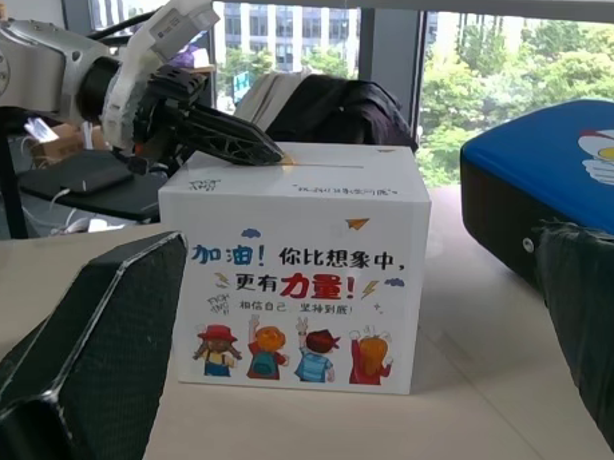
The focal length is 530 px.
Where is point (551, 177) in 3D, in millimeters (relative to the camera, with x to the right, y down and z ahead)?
(197, -43, 422)

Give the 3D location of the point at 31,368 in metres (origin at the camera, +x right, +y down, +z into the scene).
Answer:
(-0.032, 0.016, 0.061)

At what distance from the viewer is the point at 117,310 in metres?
0.072

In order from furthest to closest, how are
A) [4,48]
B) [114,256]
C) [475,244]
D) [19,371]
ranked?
[475,244]
[4,48]
[114,256]
[19,371]

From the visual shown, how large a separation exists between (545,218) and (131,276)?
1.349 ft

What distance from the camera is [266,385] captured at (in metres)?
0.363

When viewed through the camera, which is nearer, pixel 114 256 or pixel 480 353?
pixel 114 256

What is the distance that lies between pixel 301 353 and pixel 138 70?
0.212 metres

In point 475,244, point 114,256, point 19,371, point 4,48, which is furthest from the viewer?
point 475,244

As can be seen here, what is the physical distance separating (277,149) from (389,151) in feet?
0.284

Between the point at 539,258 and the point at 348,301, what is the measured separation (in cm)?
24.2

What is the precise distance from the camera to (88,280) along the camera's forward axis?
74mm

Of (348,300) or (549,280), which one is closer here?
(549,280)

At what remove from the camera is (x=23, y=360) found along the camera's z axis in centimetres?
6.3

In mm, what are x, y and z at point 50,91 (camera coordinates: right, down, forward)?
(-173, -93, 350)

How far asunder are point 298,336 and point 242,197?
0.101 metres

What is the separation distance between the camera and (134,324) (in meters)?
0.077

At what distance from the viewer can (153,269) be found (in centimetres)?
8.5

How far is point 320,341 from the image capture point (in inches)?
13.83

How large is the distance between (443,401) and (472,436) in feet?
0.098

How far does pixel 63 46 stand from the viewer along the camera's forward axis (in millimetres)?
345

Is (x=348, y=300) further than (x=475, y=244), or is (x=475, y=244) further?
(x=475, y=244)

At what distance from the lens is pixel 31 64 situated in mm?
336
